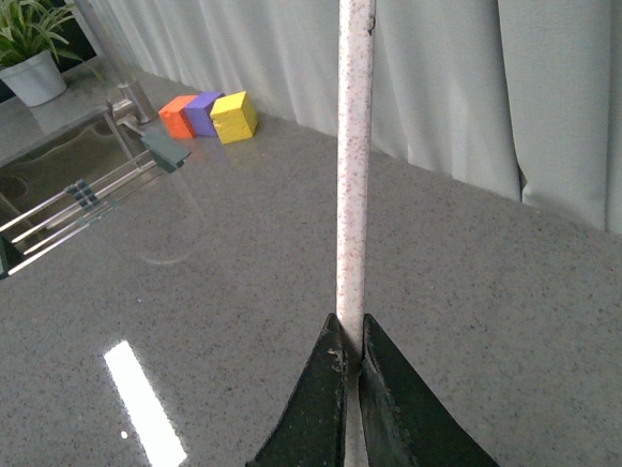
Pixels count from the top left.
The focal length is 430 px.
[request] Checking: how far is the spot at pixel (486, 101) from my camera right now, in centimeters?
[reply] 41.1
[request] is the spot at pixel (615, 453) nearer to camera compared to the spot at pixel (351, 8)
Yes or no?
[reply] no
[request] Looking at this photo, what's the depth of the spot at pixel (170, 284), in centimeters?
[reply] 51.7
[request] Could you check which is nearer to the camera, the spot at pixel (580, 466) or the spot at pixel (158, 438)?
[reply] spot at pixel (580, 466)
[request] i need the depth for the spot at pixel (475, 123)
[centimeters]
[reply] 44.3
[request] Give me the direct distance from the spot at pixel (351, 8) to the spot at pixel (486, 101). [centimeters]
[reply] 38.0
